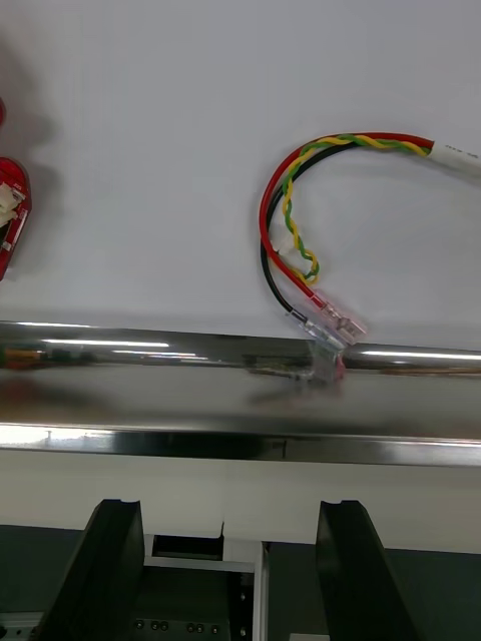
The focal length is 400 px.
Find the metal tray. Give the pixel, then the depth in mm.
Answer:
(150, 396), 125 mm

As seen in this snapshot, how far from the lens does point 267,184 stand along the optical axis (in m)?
0.111

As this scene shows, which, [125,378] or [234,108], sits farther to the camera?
[125,378]

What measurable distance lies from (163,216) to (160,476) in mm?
112

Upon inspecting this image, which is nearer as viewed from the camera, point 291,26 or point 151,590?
point 291,26

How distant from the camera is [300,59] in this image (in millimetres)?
97

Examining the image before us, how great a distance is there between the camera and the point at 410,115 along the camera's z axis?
0.102 metres

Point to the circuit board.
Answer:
[9, 225]

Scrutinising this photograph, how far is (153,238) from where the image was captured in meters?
0.118

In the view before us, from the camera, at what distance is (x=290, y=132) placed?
0.343 ft

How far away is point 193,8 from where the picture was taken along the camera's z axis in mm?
93

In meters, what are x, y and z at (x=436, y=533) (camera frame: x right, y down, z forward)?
(0.097, 0.101, 0.185)

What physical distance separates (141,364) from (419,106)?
0.110 meters

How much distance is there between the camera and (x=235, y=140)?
0.347ft

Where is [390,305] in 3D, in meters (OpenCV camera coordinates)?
(0.051, -0.005, 0.127)

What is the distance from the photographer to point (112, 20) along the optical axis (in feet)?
0.309

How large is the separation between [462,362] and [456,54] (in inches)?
3.56

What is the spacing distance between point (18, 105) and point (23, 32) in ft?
0.054
